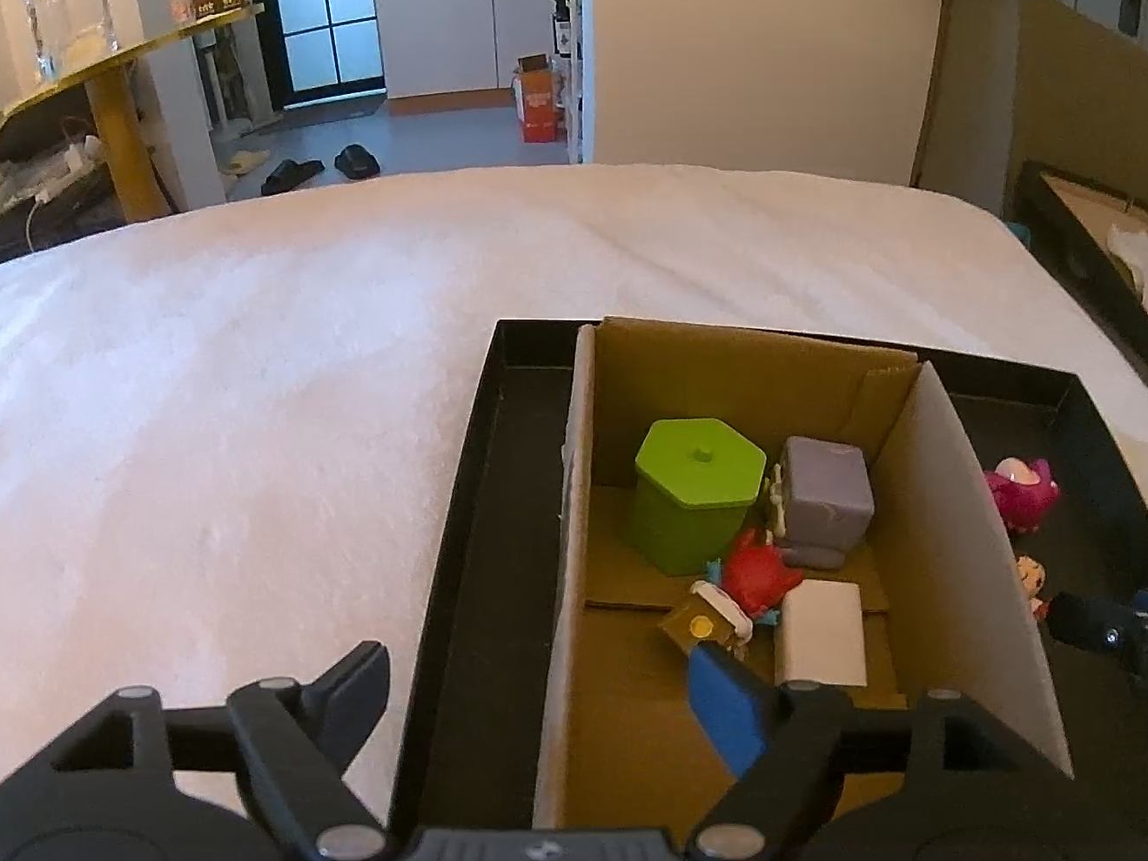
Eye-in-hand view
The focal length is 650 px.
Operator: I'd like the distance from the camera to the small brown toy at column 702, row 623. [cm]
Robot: 25.0 centimetres
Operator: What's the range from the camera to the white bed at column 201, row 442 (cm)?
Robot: 38.1 centimetres
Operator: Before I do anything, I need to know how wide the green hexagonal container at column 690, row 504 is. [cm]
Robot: 5.2 centimetres
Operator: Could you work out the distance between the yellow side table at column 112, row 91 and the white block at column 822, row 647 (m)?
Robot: 1.183 metres
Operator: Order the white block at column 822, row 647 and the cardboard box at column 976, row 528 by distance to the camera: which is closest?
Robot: The cardboard box
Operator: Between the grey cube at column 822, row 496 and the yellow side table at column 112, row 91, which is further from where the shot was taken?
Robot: The yellow side table
